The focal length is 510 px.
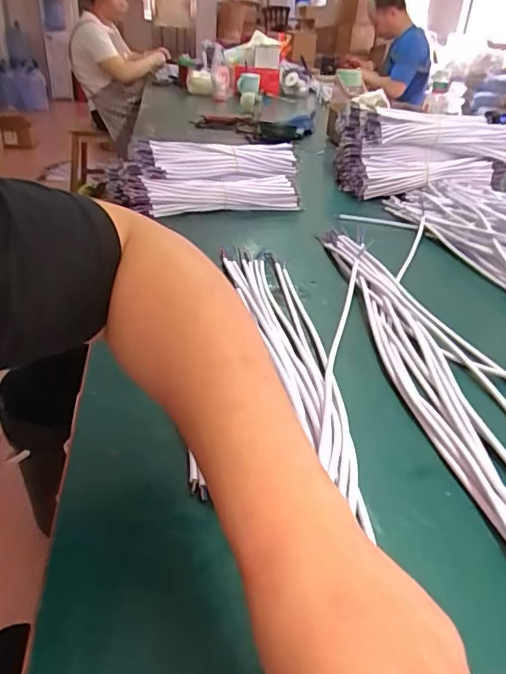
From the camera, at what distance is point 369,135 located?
1.063 meters

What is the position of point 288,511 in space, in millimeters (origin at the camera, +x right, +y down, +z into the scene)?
(15, 76, 222)

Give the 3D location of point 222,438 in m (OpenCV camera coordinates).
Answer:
(-0.015, 0.049, 0.248)

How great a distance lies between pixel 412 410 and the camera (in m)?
0.468

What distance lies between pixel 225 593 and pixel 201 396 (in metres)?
0.136

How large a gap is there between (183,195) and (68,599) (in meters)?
0.745

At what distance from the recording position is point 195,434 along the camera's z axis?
0.264 metres

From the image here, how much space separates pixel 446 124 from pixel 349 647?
1.124 metres

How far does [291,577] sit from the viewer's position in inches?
8.23

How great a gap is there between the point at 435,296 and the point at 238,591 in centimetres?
59.9

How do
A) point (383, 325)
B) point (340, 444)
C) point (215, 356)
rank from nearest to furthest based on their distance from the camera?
point (215, 356), point (340, 444), point (383, 325)

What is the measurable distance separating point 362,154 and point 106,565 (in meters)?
0.979

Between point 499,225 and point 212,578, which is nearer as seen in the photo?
point 212,578

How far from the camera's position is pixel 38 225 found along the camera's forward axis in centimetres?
27.7

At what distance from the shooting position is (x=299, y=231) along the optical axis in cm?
92.7

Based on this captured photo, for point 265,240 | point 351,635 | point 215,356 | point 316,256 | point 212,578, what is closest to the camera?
point 351,635

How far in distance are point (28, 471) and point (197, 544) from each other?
851 mm

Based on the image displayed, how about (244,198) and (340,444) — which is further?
(244,198)

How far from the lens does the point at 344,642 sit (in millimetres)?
193

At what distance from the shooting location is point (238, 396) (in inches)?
10.23

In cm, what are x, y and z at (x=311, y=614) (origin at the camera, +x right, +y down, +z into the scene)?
(2.3, 10.9, 20.1)

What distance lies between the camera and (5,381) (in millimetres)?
1009

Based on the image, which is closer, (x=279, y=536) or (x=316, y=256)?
(x=279, y=536)
